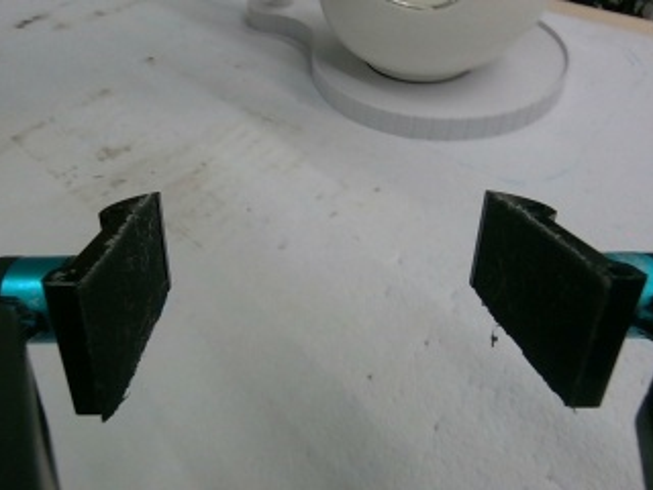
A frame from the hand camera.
Operator: Is the point at (374, 172) in excess of 200 millimeters from the lens? True or false?
Robot: true
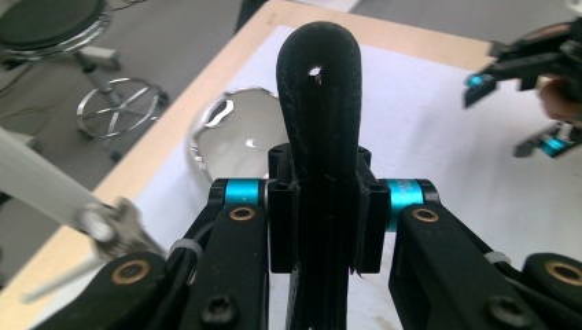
Operator: Is the point at (235, 205) in excess of 200 millimeters from the lens? True or false?
Robot: false
